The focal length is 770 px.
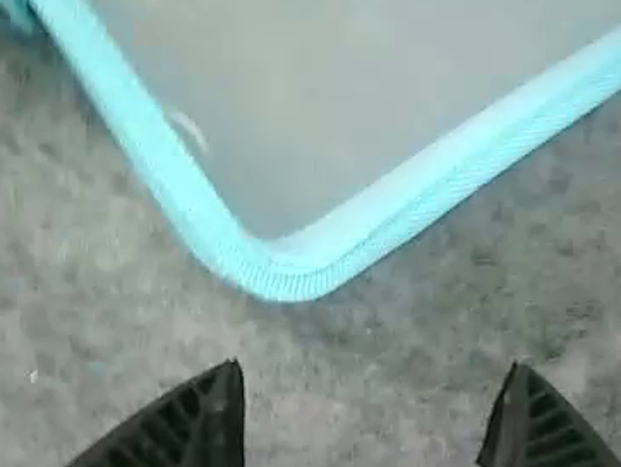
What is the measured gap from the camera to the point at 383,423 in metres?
0.223

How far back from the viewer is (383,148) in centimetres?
21.8

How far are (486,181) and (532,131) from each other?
0.059 ft

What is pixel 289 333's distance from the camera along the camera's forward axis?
0.218 metres

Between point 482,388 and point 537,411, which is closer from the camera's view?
point 537,411

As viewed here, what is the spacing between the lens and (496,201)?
223 millimetres

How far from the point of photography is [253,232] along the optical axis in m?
0.215

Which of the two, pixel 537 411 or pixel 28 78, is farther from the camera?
pixel 28 78

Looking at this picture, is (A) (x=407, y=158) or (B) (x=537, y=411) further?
(A) (x=407, y=158)

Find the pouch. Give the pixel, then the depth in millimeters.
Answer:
(314,78), 213 millimeters

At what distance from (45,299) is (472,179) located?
12.0 cm

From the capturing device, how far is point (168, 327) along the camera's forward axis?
214 mm

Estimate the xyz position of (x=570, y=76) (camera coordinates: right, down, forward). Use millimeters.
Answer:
(72, -43, 215)

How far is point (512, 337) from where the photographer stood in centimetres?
22.6

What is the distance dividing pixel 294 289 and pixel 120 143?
6.1 cm

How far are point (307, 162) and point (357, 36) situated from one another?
37mm

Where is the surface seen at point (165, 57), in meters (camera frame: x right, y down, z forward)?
(-0.038, -0.047, 0.208)

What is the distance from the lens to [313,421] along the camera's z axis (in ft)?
0.724
